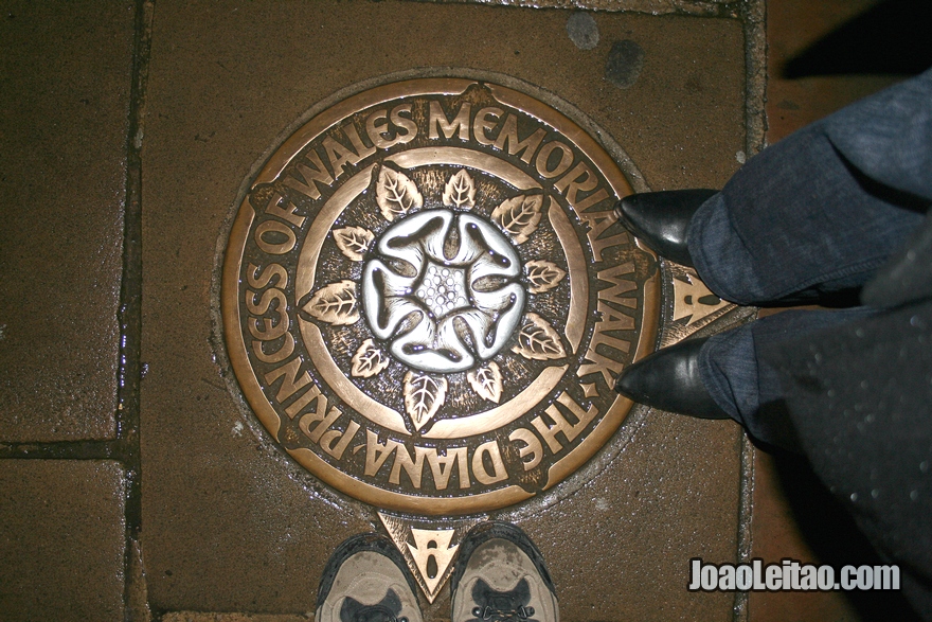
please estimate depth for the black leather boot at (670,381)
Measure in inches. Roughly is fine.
28 inches
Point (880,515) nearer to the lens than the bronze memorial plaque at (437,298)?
yep
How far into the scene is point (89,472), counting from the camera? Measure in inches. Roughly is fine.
29 inches
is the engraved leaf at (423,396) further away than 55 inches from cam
nope
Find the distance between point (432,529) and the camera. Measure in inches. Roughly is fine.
29 inches
